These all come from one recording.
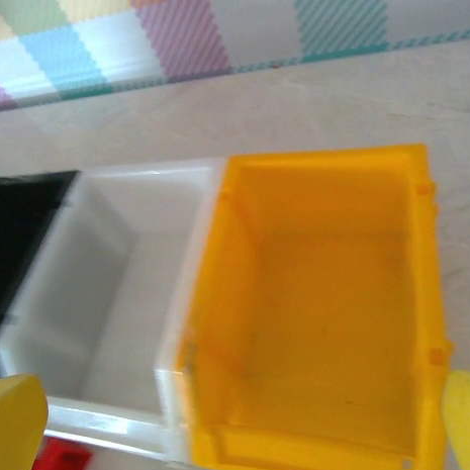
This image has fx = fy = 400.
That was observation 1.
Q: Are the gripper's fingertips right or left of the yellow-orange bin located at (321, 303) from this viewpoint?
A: left
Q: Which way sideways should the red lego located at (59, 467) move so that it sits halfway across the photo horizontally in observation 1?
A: right
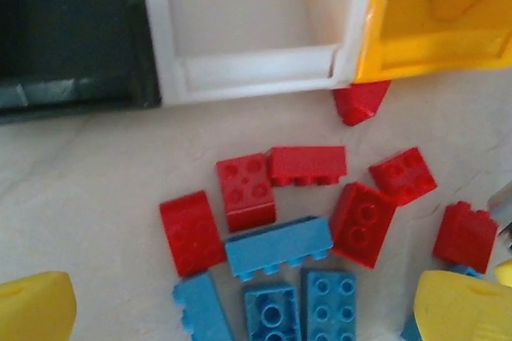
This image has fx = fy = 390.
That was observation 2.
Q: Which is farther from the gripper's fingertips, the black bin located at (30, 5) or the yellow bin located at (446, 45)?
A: black bin
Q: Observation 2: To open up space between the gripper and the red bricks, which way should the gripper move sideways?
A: left
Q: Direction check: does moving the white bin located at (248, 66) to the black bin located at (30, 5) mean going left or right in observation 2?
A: left
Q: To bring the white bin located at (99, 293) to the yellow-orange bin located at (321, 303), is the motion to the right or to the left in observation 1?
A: right
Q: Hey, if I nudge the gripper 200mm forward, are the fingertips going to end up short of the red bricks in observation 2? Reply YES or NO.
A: NO
